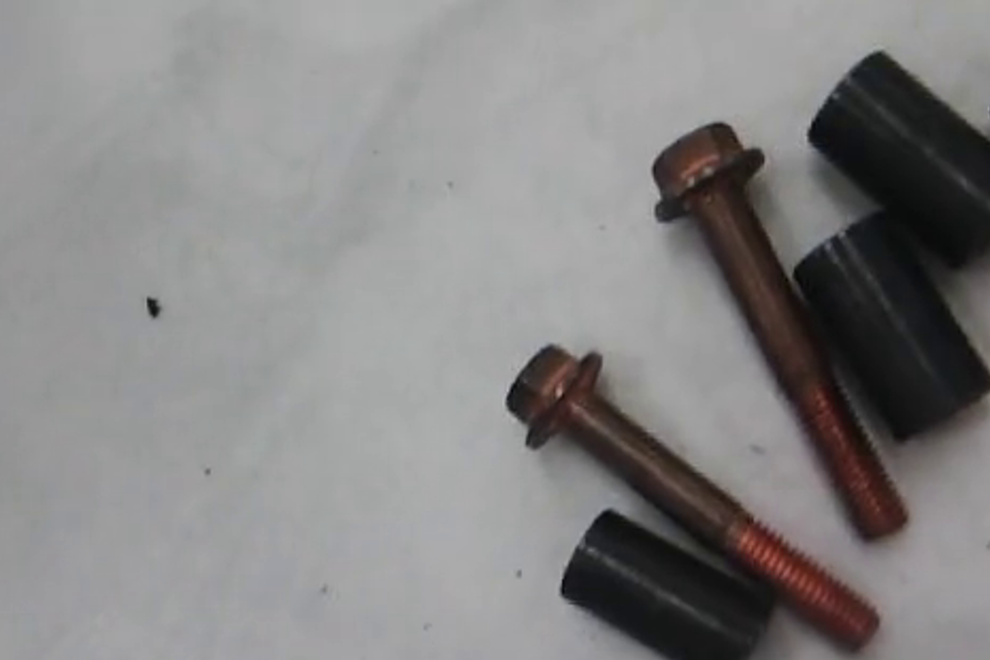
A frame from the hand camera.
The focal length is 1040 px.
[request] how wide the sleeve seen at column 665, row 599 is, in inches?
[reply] It's about 0.7 inches across.
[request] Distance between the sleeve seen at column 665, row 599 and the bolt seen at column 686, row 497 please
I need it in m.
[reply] ~0.018 meters
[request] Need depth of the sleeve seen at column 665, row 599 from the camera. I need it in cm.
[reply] Looks like 17.2 centimeters.
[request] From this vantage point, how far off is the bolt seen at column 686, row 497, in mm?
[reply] Roughly 177 millimeters from the viewpoint.
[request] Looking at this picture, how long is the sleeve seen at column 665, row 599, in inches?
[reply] Roughly 1.3 inches.
